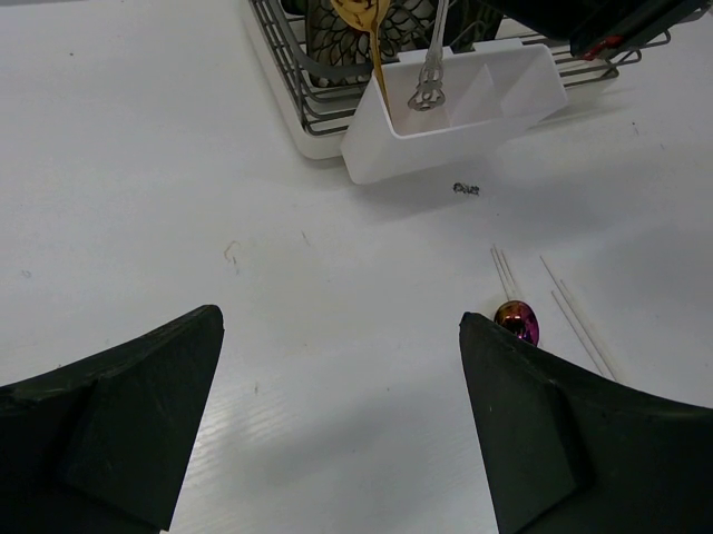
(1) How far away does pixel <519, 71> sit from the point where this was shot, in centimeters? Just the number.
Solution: 33.4
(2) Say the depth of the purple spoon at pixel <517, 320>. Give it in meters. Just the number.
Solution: 0.373
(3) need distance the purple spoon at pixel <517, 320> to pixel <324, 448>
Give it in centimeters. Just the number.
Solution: 19.1
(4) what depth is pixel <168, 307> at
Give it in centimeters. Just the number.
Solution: 34.0
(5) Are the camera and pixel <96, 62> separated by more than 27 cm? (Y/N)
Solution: Y
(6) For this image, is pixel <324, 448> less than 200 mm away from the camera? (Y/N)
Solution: N
